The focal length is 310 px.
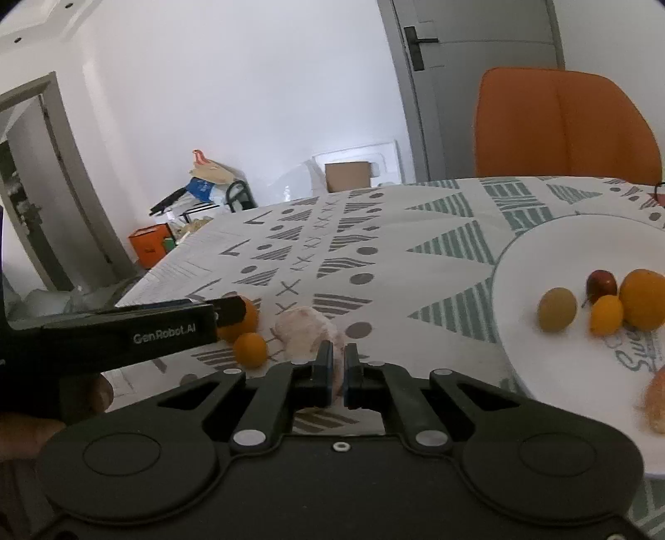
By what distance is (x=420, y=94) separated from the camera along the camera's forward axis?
1311 mm

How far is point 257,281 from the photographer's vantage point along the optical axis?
0.291 meters

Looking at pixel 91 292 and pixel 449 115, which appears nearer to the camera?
pixel 449 115

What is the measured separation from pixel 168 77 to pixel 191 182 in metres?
0.765

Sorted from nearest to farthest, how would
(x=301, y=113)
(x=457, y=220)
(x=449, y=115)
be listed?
(x=457, y=220), (x=449, y=115), (x=301, y=113)

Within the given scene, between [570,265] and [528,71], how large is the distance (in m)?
0.583

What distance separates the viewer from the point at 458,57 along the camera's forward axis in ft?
3.757

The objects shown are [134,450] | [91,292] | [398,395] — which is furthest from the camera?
[91,292]

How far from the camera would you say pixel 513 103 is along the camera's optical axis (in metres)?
0.486

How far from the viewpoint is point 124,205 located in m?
2.154

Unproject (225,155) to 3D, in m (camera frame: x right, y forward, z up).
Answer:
(-0.729, 1.751, 0.747)

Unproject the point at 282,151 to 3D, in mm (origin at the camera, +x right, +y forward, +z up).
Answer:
(-337, 1670, 710)

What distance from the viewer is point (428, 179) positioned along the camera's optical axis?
1.560 metres

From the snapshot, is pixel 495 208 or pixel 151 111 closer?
pixel 495 208

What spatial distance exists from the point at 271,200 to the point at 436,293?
5.232ft

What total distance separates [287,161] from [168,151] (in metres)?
0.921

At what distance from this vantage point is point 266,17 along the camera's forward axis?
1.196m

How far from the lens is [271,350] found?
8.61 inches

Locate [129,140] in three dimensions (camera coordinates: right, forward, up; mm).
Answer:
(-1613, 1786, 1018)

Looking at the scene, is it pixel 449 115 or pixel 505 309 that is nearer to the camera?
pixel 505 309

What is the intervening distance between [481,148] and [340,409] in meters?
0.531

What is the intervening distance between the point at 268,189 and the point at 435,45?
1.272 metres

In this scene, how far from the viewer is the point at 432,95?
1297 mm
